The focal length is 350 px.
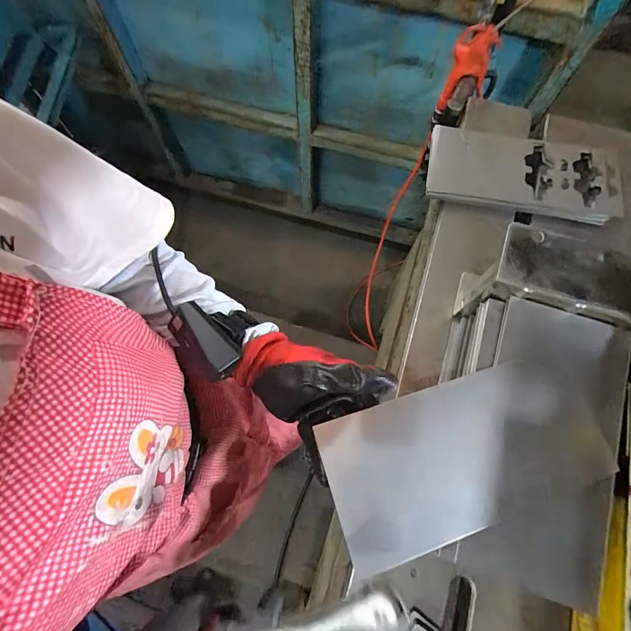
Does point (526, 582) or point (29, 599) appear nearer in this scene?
point (29, 599)

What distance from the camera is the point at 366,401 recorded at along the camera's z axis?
0.323 m

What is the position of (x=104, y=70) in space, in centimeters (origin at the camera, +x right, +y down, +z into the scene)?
(-65.5, -76.0, 109.5)

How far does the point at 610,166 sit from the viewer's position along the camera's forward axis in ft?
1.708

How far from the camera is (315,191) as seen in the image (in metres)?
1.435

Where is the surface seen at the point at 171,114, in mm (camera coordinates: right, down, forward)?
(-502, -701, 1228)

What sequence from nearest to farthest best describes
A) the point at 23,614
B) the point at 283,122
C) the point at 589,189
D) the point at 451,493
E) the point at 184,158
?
the point at 23,614, the point at 451,493, the point at 589,189, the point at 283,122, the point at 184,158

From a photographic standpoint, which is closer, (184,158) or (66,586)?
(66,586)

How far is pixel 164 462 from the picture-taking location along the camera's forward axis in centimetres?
28.1

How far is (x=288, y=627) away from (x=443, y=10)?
98.1 centimetres

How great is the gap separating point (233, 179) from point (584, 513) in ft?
5.005

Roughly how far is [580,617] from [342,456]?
11.32 inches

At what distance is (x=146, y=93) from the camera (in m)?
1.162

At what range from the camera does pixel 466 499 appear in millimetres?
297

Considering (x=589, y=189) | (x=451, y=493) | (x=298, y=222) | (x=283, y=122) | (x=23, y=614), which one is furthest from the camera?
(x=298, y=222)

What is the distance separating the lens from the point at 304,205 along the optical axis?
1.525m

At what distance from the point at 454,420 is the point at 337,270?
1232mm

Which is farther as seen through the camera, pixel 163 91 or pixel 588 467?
pixel 163 91

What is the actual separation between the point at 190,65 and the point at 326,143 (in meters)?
0.461

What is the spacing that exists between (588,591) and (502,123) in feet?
1.939

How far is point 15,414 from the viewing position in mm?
159

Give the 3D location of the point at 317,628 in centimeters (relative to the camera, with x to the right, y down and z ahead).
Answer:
(0.1, 17.7, 19.9)

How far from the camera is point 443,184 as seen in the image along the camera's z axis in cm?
53.3
